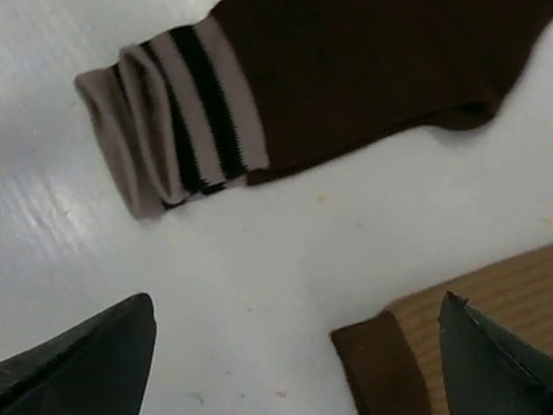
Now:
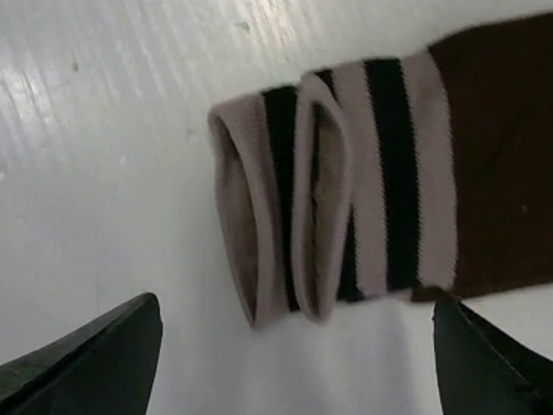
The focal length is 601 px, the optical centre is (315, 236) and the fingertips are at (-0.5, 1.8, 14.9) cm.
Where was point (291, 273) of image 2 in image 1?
[150, 178]
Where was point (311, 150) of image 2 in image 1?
[141, 93]
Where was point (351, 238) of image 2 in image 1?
[187, 147]
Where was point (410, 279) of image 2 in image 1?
[239, 167]
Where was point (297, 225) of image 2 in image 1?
[143, 140]
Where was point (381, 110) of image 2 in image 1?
[189, 59]
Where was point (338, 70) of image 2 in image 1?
[153, 40]
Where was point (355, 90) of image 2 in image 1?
[167, 50]
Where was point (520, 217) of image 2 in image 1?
[306, 109]
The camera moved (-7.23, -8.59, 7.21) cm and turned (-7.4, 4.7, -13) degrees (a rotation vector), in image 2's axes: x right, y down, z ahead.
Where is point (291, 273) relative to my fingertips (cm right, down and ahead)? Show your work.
Same point in image 1: (150, 178)
Lens distortion: small
Corrected for the turn = (150, 178) rotated by (7.4, -4.7, 13) degrees = (118, 53)
Disparity in y = 53 - 273 = -220 px
Pixels from centre = 53 - 236 = -183 px
Depth = (focal length * move down - pixels from centre * move ahead) / disparity = (601 * (-8.59) - (-183) * 7.21) / (-220) = (-5162.59 - (-1319.43)) / (-220) = -3843.16 / (-220) = 17.5 cm
Right of the camera = (x - centre x) * depth / focal length = (291 - 315) * 17.5 / 601 = -0.7 cm
Down from the camera = (y - centre y) * depth / focal length = (273 - 236) * 17.5 / 601 = 1.1 cm
From the fingertips = (right, down, depth) - fingertips = (-0.7, 1.1, 17.5) - (-0.5, 1.8, 14.9) = (-0.2, -0.7, 2.6) cm
Would closing now pinch that exact spot? no
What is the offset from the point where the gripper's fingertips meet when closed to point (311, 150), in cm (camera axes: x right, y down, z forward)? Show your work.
Same point in image 1: (141, 93)
Lens distortion: small
Corrected for the turn = (141, 93) rotated by (7.4, -4.7, 13) degrees = (126, -41)
Disparity in y = -41 - 150 = -191 px
Pixels from centre = -41 - 236 = -277 px
Depth = (focal length * move down - pixels from centre * move ahead) / disparity = (601 * (-8.59) - (-277) * 7.21) / (-191) = (-5162.59 - (-1997.17)) / (-191) = -3165.42 / (-191) = 16.6 cm
Right of the camera = (x - centre x) * depth / focal length = (311 - 315) * 16.6 / 601 = -0.1 cm
Down from the camera = (y - centre y) * depth / focal length = (150 - 236) * 16.6 / 601 = -2.4 cm
From the fingertips = (right, down, depth) - fingertips = (-0.1, -2.4, 16.6) - (-0.5, 1.8, 14.9) = (0.4, -4.2, 1.7) cm
Would closing now pinch that exact spot? no
